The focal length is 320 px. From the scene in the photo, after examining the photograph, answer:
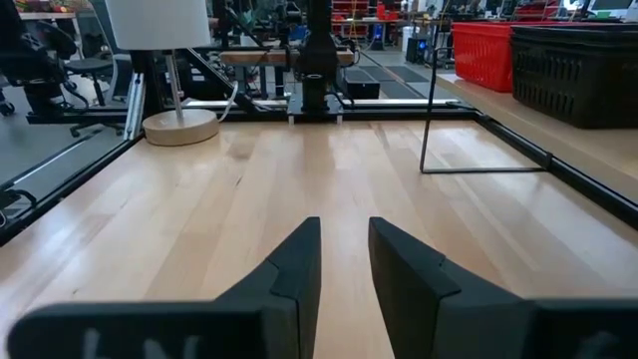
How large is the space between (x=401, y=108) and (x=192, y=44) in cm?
47.8

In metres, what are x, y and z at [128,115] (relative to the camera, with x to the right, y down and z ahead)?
(-0.404, -0.138, 0.681)

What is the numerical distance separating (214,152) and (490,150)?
51.3 centimetres

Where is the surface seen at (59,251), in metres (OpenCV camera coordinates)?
(-0.280, 0.078, 0.346)

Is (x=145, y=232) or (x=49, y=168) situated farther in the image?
(x=49, y=168)

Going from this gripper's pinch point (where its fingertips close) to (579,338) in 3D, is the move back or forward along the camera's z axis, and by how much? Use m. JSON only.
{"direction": "back", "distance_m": 0.074}

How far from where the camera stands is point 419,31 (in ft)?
15.766

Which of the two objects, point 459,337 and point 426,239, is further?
point 426,239

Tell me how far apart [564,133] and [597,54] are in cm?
5.6

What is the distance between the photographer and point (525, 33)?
29.1 centimetres

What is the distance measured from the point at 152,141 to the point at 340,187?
39.7cm

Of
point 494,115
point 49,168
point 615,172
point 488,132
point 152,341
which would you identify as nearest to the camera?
point 152,341

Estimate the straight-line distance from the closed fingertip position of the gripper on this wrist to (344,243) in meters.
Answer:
0.258

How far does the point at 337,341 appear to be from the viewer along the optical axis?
25.5 centimetres

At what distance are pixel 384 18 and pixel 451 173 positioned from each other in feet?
16.363

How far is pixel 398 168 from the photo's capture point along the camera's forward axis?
53.1 cm

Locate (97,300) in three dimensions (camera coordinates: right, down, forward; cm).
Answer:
(-19.9, 10.9, 28.8)

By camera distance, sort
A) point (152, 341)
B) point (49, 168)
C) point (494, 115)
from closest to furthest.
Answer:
point (152, 341) < point (494, 115) < point (49, 168)

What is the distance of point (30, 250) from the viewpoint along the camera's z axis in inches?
13.67

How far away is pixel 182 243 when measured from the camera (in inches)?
14.16

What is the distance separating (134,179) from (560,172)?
66.9 cm

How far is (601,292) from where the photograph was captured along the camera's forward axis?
0.299 metres

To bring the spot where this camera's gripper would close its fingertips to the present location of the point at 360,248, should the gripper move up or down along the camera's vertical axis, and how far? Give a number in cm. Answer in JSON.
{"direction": "down", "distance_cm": 5.7}

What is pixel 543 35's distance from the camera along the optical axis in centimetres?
26.8

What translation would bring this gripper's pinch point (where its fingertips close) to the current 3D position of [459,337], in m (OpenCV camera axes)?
(0.013, 0.007, -0.057)

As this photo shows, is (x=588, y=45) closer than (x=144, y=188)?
Yes

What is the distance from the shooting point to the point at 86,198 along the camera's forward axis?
443 mm
